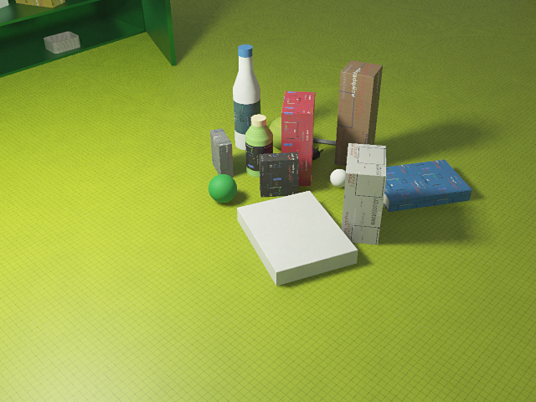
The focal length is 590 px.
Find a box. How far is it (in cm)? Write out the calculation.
Location: (357, 107)
Endpoints: (337, 112), (377, 116)
Size in pixels = √((377 − 337)² + (116 − 112)²) = 40 px
Physical size ≈ 8.3 cm
Distance from the camera = focal length × physical size / size in pixels = 590 × 8.3 / 40 = 122.4 cm
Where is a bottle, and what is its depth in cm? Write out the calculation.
Location: (244, 95)
Endpoints: (233, 97), (260, 97)
Size in pixels = 260 − 233 = 27 px
Physical size ≈ 5.8 cm
Distance from the camera = focal length × physical size / size in pixels = 590 × 5.8 / 27 = 126.7 cm
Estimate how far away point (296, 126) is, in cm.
114.8
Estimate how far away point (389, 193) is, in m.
1.156
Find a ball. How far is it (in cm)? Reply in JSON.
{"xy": [338, 177], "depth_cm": 119.7}
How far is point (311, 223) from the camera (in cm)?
107.3
